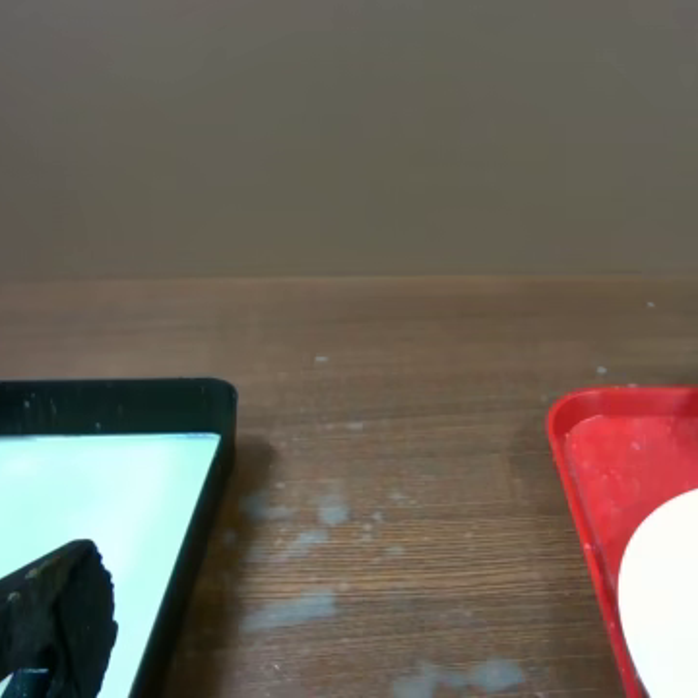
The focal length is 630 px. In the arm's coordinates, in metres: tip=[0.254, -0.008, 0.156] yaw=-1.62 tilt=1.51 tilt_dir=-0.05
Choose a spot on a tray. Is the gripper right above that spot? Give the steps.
Tray: pixel (646, 443)
Where the gripper would land: below the picture
Gap right in the picture ≈ 0.139 m
Gap up in the picture ≈ 0.246 m
Picture right, in the arm's axes = (cos(yaw), sin(yaw)) = (cos(-1.62), sin(-1.62)) = (-0.049, -0.999)
Picture up, in the arm's axes = (-sin(yaw), cos(yaw)) = (0.999, -0.049)
Move = gap right × picture right + gap up × picture up = 0.139 × (-0.049, -0.999) + 0.246 × (0.999, -0.049) = (0.239, -0.151) m
Target = tip + move = (0.254, -0.008) + (0.239, -0.151) = (0.493, -0.159) m
Length of the move = √(0.239² + (-0.151)²) = 0.283 m
Lined up (within 0.02 m)? 0.283 ≥ 0.02, so no
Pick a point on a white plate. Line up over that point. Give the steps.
White plate: pixel (685, 553)
Where the gripper would land: below the picture
Gap right in the picture ≈ 0.127 m
Gap up in the picture ≈ 0.147 m
Picture right, in the arm's axes = (cos(yaw), sin(yaw)) = (cos(-1.62), sin(-1.62)) = (-0.049, -0.999)
Picture up, in the arm's axes = (-sin(yaw), cos(yaw)) = (0.999, -0.049)
Move = gap right × picture right + gap up × picture up = 0.127 × (-0.049, -0.999) + 0.147 × (0.999, -0.049) = (0.141, -0.134) m
Target = tip + move = (0.254, -0.008) + (0.141, -0.134) = (0.395, -0.142) m
Length of the move = √(0.141² + (-0.134)²) = 0.195 m
Lined up to begin with (within 0.02 m)? 0.195 ≥ 0.02, so no
